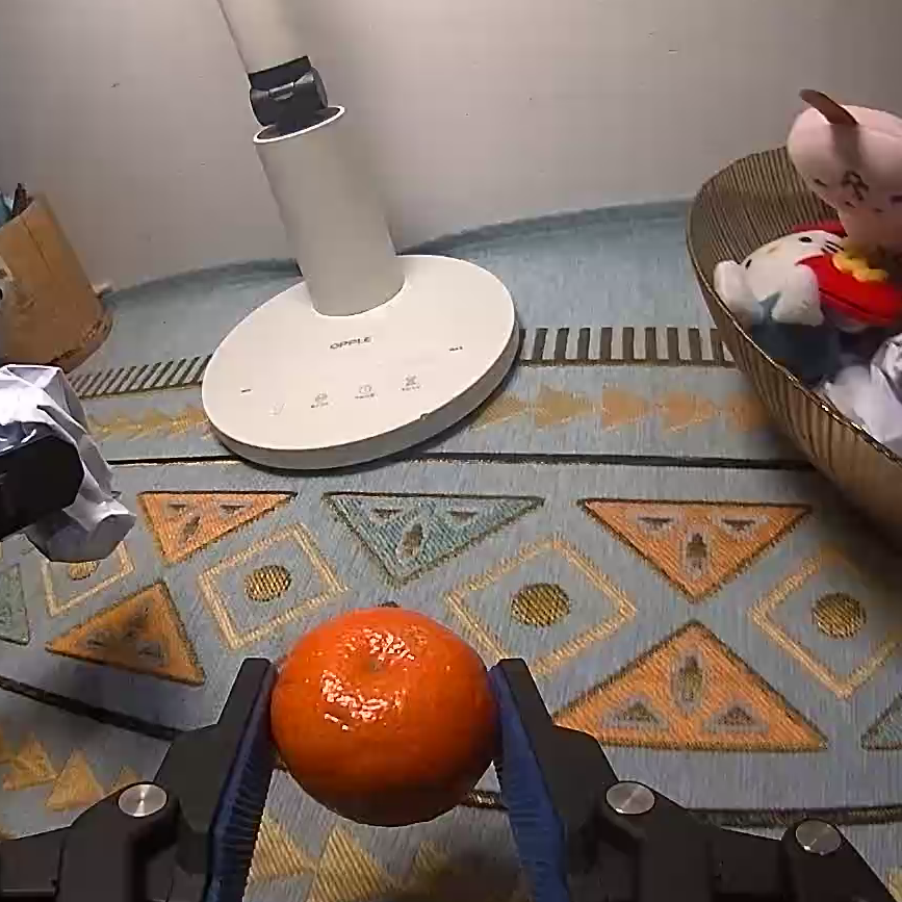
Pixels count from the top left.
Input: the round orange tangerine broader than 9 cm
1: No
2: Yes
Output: 1
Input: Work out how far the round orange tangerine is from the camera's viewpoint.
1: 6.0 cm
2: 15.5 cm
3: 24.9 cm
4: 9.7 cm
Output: 4
